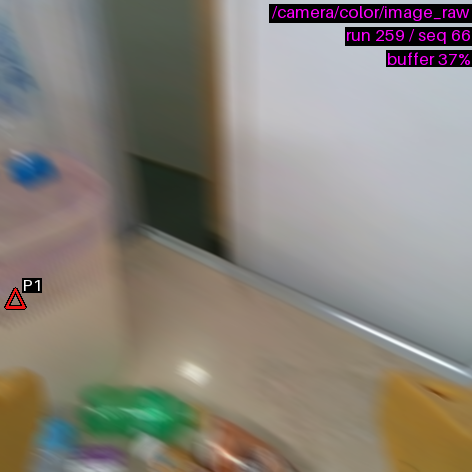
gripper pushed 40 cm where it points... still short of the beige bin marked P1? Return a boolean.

False

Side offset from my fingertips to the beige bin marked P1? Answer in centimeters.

left by 21.2

